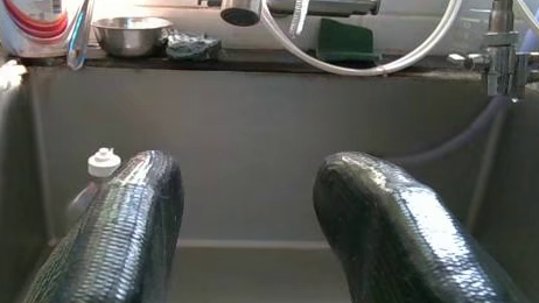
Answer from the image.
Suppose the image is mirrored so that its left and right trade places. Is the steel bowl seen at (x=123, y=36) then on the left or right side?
Right
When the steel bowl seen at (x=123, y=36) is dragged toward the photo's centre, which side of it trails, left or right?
Left
